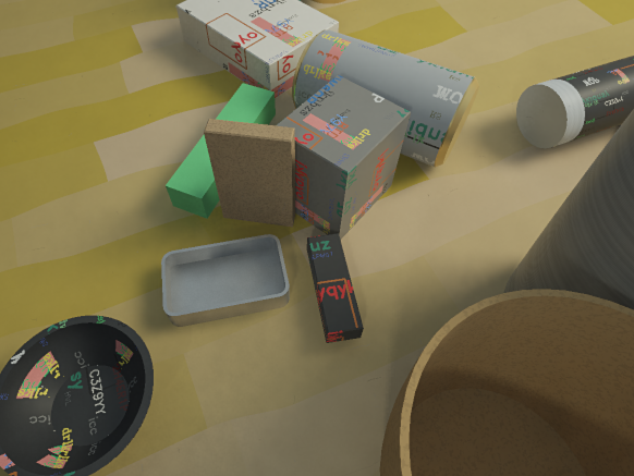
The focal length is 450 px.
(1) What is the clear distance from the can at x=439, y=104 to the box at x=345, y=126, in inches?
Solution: 0.2 in.
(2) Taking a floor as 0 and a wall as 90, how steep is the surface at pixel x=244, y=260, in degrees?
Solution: 0 degrees.
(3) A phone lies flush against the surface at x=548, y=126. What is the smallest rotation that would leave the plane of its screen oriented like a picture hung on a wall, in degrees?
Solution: 0 degrees.
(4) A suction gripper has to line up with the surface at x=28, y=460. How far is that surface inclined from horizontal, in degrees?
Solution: 62 degrees.
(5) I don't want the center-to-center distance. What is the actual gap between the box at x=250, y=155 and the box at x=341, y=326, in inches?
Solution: 0.8 in.
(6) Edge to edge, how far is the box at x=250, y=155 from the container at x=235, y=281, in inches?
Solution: 0.7 in.
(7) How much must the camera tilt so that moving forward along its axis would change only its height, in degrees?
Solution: 32 degrees.
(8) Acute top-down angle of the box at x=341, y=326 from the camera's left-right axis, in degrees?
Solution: 79 degrees.
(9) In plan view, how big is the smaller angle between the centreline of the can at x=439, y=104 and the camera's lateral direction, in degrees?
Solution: 29 degrees.
